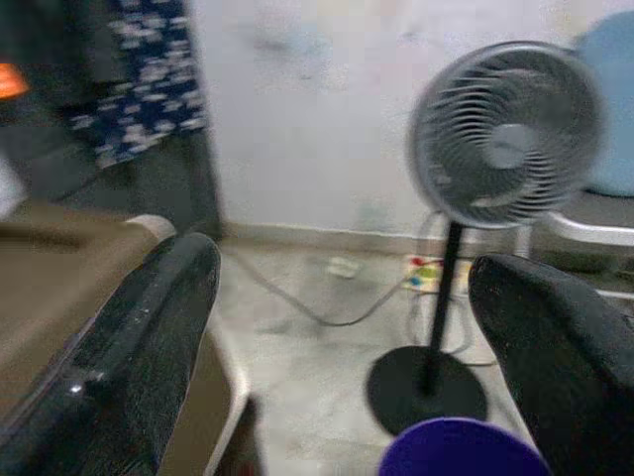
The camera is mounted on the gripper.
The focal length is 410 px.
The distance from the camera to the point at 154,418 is 6.7 cm.
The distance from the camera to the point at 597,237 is 87.2 cm.
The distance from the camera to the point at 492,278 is 9.2 cm.
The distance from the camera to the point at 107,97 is 83.2 cm.
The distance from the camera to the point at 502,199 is 58.4 cm.
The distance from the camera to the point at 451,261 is 75.4 cm.
